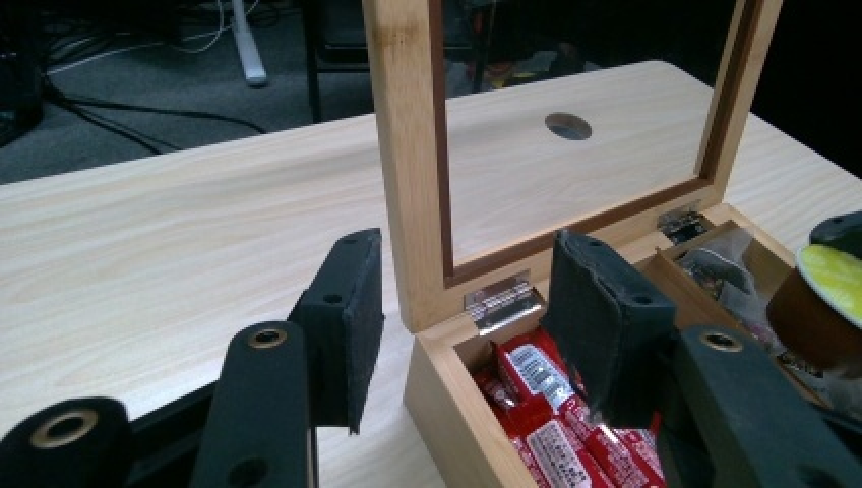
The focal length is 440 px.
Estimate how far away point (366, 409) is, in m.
0.24
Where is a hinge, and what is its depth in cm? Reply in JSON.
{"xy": [507, 299], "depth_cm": 21.1}
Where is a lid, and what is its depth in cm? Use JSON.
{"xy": [584, 151], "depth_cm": 21.4}
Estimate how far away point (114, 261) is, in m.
0.28
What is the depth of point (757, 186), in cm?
42.5
